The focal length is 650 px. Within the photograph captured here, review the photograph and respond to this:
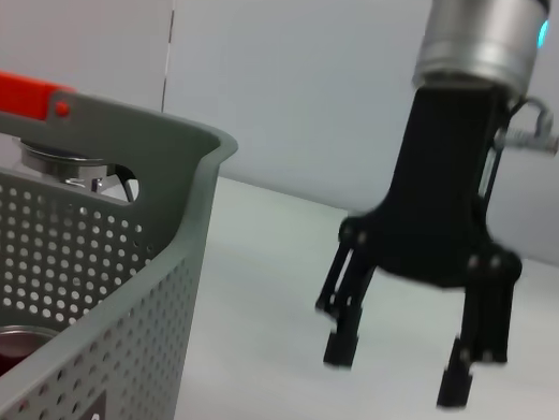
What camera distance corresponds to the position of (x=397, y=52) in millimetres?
839

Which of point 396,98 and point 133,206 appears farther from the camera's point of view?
point 396,98

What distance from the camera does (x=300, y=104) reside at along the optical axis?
89.2cm

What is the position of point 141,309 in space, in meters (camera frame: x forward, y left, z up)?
(0.285, 0.060, -0.044)

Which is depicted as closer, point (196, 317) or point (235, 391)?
point (235, 391)

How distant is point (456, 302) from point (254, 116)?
39.2 centimetres

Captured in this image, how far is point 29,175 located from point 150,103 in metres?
0.513

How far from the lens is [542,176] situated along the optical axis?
0.832m

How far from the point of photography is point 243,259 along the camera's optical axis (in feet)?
2.251

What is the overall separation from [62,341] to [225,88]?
2.394ft

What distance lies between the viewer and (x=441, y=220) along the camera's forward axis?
31.2 cm

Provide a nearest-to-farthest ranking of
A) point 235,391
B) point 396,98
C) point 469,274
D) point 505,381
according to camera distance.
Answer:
point 469,274 < point 235,391 < point 505,381 < point 396,98

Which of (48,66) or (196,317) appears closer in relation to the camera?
(196,317)

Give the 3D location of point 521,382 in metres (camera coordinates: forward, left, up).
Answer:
(0.555, -0.206, -0.147)

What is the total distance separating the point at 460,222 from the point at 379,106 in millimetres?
575

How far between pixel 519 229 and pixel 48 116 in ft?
2.109

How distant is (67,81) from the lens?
937 millimetres

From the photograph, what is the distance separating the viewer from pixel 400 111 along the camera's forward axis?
857 mm

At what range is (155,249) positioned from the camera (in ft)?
1.373

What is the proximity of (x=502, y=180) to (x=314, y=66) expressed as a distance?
0.286 metres

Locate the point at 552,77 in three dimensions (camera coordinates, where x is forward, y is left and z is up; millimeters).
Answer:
(799, -328, 159)

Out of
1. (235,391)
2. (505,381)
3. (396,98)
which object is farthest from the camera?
(396,98)

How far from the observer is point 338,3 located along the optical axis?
2.770 feet
